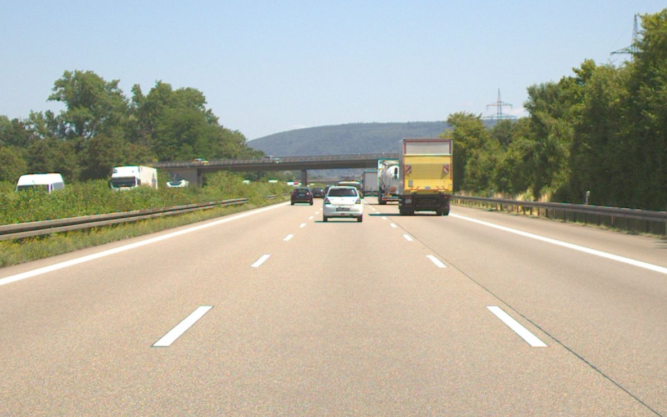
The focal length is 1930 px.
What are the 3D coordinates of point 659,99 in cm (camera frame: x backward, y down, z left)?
(-7855, -443, -1335)

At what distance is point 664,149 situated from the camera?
252 feet

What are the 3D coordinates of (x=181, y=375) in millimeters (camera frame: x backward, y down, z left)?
(-15351, 1320, 1203)

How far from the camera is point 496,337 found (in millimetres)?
19215

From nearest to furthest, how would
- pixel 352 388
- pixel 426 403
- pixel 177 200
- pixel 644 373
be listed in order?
pixel 426 403 < pixel 352 388 < pixel 644 373 < pixel 177 200

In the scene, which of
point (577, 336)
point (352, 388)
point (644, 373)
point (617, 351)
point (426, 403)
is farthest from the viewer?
point (577, 336)

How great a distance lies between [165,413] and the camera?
42.0ft

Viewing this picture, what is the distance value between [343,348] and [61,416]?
5.63 m

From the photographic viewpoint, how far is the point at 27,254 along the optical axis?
35824 mm

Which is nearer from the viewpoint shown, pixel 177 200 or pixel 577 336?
pixel 577 336

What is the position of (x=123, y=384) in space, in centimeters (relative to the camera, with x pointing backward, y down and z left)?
(-1467, 132, 159)

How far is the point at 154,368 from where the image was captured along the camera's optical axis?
1592cm

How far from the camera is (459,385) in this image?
14648 millimetres

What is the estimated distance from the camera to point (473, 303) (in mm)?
24656

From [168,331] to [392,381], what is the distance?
5.36 m

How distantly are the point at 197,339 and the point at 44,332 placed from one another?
1.62m

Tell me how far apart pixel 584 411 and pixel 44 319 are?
32.9 ft

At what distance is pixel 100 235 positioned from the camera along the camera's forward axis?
1843 inches

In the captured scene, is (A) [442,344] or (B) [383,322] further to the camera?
(B) [383,322]

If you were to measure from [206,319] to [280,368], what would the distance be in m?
5.91

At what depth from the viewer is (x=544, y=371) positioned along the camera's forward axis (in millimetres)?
15804

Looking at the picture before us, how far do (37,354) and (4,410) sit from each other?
425cm

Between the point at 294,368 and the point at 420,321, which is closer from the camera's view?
the point at 294,368
